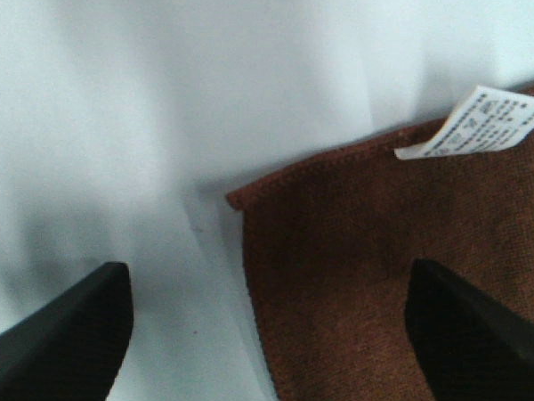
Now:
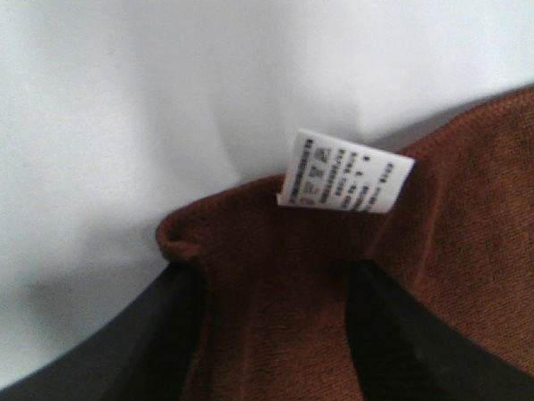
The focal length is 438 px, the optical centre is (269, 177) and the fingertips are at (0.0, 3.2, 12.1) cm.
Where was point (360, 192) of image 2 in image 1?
[498, 135]
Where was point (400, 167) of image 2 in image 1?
out of view
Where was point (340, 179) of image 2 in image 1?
[489, 126]
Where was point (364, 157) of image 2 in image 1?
[522, 104]
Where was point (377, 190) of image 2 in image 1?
[514, 132]
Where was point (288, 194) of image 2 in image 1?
[430, 147]
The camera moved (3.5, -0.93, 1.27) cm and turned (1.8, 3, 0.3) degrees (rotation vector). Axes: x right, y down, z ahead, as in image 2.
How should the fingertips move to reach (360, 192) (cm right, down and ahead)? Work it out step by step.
In image 1: (498, 135)
Lens distortion: small
With the camera's turn undone = (498, 135) rotated by (-1.8, -3, -0.3) degrees = (469, 149)
Parallax in x = 469 - 360 = 109 px
Pixels from centre = 469 - 269 = 200 px
Depth = (focal length * move right - pixels from centre * move ahead) / parallax = (438 * 3.5 - 200 * 1.27) / 109 = (1533 - 254) / 109 = 1279 / 109 = 11.7 cm
Right of the camera = (x - centre x) * depth / focal length = (360 - 269) * 11.7 / 438 = 2.4 cm
Down from the camera = (y - centre y) * depth / focal length = (192 - 177) * 11.7 / 438 = 0.4 cm
From the fingertips = (right, down, depth) - fingertips = (2.4, 0.4, 11.7) - (0.0, 3.2, 12.1) = (2.4, -2.8, -0.4) cm
Is that point where the fingertips would close? no
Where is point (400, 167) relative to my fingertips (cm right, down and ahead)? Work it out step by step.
In image 1: out of view, so can't triangulate
Estimated depth ~ 11.4 cm
Right of the camera = (x - centre x) * depth / focal length = (400 - 269) * 11.4 / 438 = 3.4 cm
Down from the camera = (y - centre y) * depth / focal length = (167 - 177) * 11.4 / 438 = -0.3 cm
From the fingertips = (right, down, depth) - fingertips = (3.4, -0.3, 11.4) - (0.0, 3.2, 12.1) = (3.4, -3.5, -0.7) cm
Is that point where the fingertips would close? no
